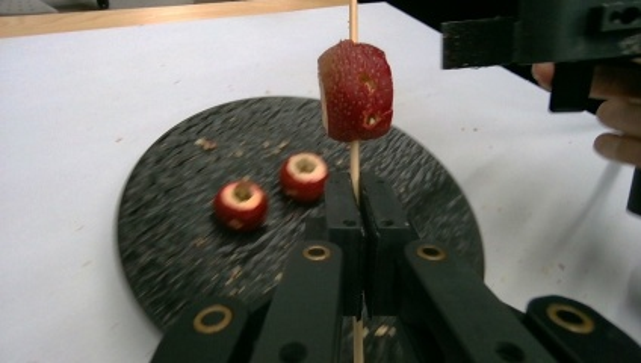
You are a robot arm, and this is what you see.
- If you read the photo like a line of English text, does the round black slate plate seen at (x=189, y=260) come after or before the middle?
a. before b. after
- a.
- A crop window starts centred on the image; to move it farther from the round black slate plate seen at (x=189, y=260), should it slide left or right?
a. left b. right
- b.
